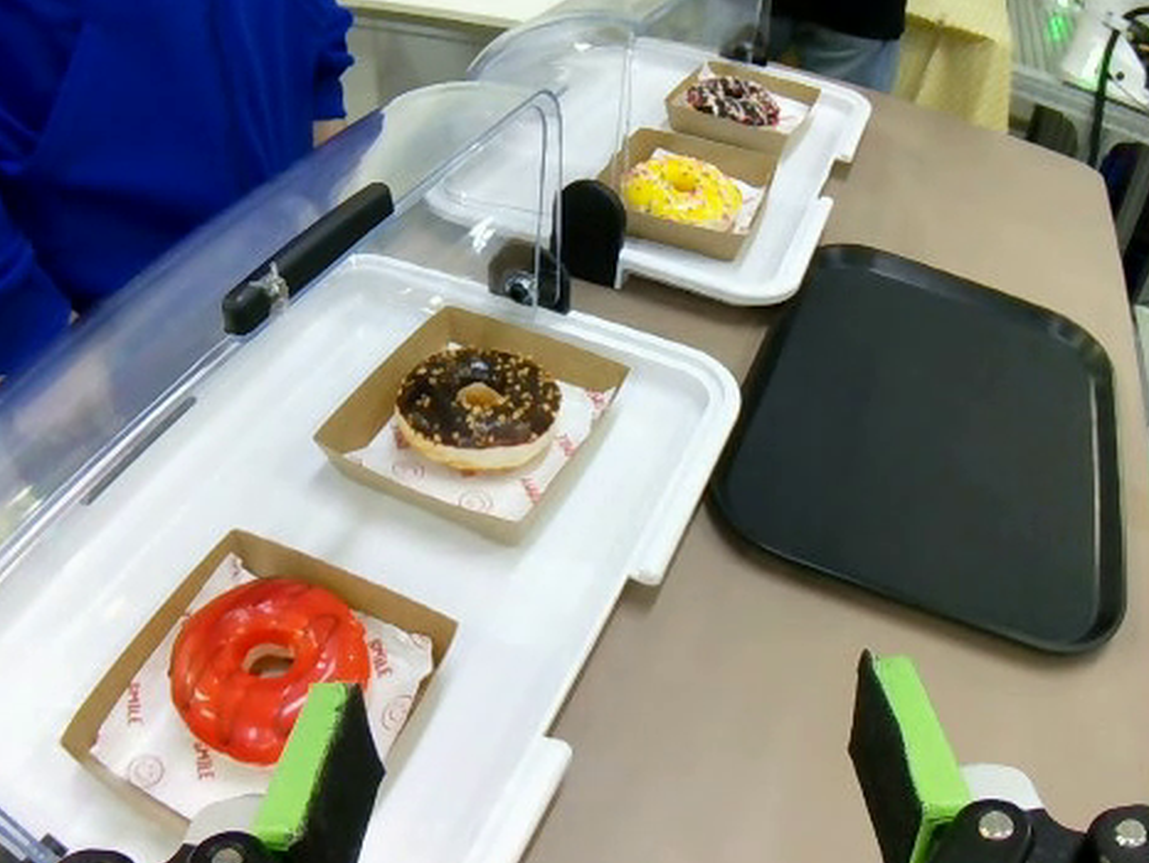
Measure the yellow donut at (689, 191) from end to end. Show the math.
Actual size ≈ 9.5 cm
Edge pixels: (627, 175), (741, 204)
Apparent size = √((741 - 627)² + (204 - 175)²) = 118 px
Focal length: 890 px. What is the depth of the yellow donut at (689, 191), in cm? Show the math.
Distance from the camera = focal length × actual size / apparent size = 890 × 9.5 / 118 = 71.7 cm
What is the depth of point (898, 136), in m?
0.860
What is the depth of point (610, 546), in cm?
46.5
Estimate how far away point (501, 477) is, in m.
0.488
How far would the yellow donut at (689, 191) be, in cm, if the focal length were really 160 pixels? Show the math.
Distance from the camera = focal length × actual size / apparent size = 160 × 9.5 / 118 = 12.9 cm
